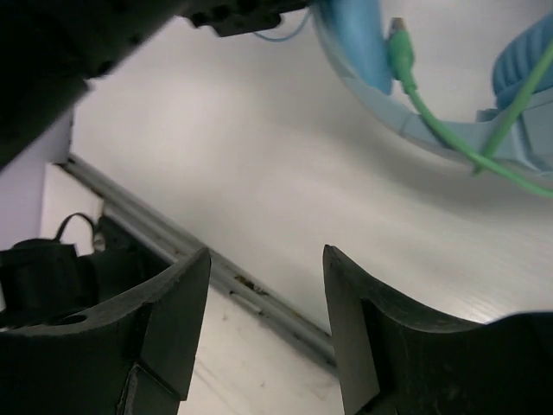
From the camera, how far is the point at [40, 91] (inches)? Reply in plain English. -> The picture puts the point at [40, 91] at a depth of 3.7 inches.
how far away is the point at [208, 274] from the camera in this shot
(Unit: inches) Reply in plain English. -> From the viewpoint of this photo, the point at [208, 274] is 5.6 inches away.
From the camera, how far is the point at [355, 291] (inches)? Reply in plain English. -> The point at [355, 291] sits 3.6 inches from the camera.
closer one? the point at [21, 118] / the point at [338, 35]
Reply in plain English. -> Comparing the point at [21, 118] and the point at [338, 35], the smaller distance from the camera belongs to the point at [21, 118].
How far back from the lens is the point at [403, 43] (inches)? Reply in plain English. -> The estimated depth of the point at [403, 43] from the camera is 5.8 inches.
the depth at the point at [510, 94] (inches)? Reply in plain English. -> The camera is separated from the point at [510, 94] by 4.3 inches.
